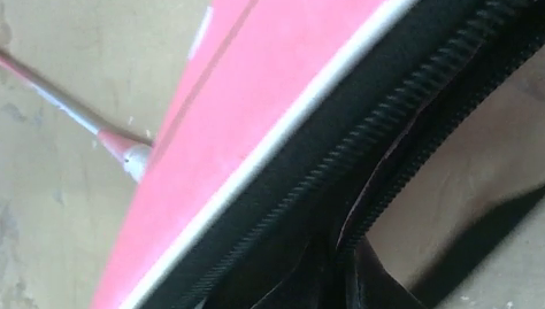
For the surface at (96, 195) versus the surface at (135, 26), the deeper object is the surface at (96, 195).
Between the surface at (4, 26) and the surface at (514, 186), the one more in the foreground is the surface at (514, 186).
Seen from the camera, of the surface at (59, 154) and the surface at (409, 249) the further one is the surface at (59, 154).
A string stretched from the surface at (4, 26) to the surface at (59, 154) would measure 13 centimetres.
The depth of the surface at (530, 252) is 21 centimetres.
